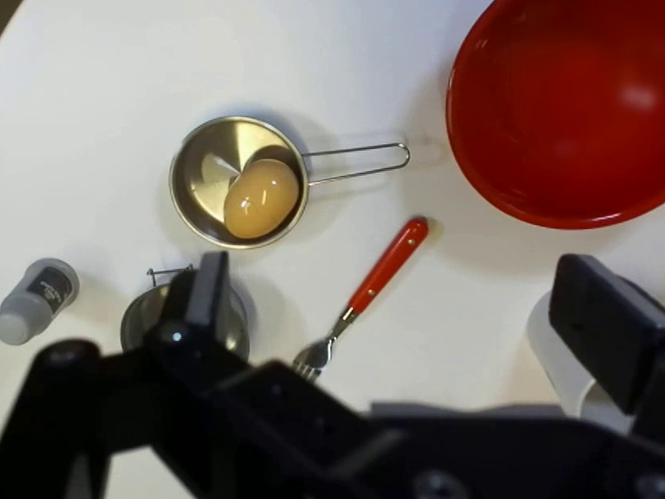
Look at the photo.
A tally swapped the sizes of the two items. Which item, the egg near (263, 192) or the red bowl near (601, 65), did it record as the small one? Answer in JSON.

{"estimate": "the red bowl"}

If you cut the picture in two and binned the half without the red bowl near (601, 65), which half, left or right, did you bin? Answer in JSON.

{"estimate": "left"}

